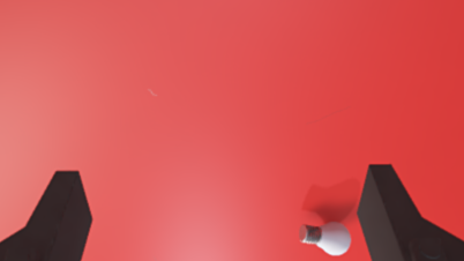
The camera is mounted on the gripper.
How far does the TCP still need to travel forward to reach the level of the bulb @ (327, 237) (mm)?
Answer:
roughly 94 millimetres
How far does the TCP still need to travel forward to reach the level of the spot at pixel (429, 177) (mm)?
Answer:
roughly 110 millimetres
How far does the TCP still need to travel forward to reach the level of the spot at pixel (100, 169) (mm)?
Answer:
roughly 99 millimetres
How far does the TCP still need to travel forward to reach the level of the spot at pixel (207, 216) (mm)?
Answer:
roughly 105 millimetres
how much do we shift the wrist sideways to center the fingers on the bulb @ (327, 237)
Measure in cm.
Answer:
6.8 centimetres to the right
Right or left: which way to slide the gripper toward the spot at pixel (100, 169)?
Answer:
left
